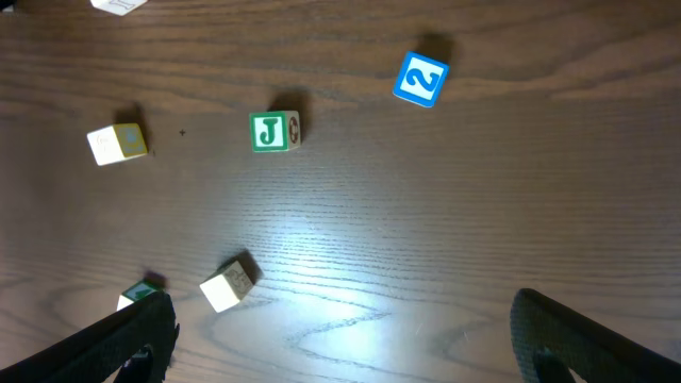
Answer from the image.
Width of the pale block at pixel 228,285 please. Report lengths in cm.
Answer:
3.8 cm
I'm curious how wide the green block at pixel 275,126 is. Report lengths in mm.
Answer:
38 mm
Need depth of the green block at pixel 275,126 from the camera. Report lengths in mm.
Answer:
260 mm
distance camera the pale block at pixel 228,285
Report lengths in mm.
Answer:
303 mm
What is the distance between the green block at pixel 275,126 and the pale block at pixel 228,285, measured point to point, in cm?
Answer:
14.8 cm
